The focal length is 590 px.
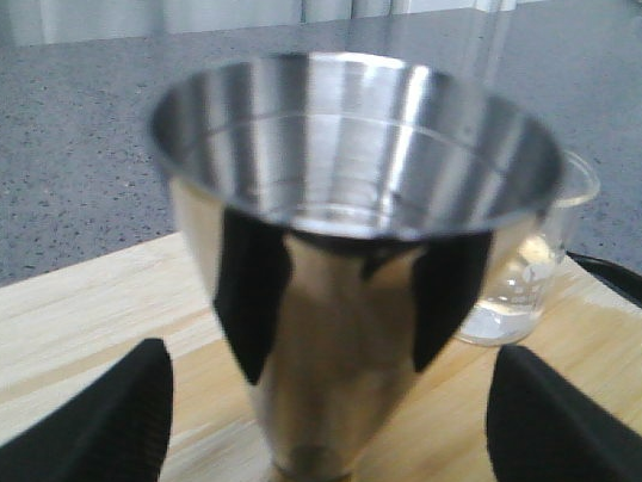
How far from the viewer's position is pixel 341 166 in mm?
85

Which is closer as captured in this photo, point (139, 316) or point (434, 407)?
point (434, 407)

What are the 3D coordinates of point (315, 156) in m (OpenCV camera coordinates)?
(-0.001, -0.012, 0.085)

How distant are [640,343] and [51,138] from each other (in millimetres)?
312

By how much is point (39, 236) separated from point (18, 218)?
19mm

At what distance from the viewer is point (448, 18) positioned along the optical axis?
0.672m

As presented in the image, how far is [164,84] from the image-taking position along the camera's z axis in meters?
0.425

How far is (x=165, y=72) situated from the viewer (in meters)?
0.446

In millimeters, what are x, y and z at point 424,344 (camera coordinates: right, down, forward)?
(11, 11, 62)

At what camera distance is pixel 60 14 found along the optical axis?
1.525ft

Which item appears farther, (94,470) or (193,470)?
(193,470)

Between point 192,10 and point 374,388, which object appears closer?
point 374,388

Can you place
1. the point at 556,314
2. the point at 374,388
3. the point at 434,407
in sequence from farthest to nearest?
the point at 556,314
the point at 434,407
the point at 374,388

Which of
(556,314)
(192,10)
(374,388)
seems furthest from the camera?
(192,10)

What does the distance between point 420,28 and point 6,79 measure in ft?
1.338

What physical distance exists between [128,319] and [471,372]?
0.116 metres

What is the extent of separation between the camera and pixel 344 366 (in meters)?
0.064

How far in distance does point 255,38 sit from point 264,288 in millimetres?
518

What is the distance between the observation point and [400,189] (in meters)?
0.084

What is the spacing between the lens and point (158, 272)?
22.3cm

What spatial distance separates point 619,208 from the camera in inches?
13.19

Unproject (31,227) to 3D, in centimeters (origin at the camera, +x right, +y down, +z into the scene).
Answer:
(-13.0, -0.6, 27.0)

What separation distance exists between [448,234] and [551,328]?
18.6 centimetres
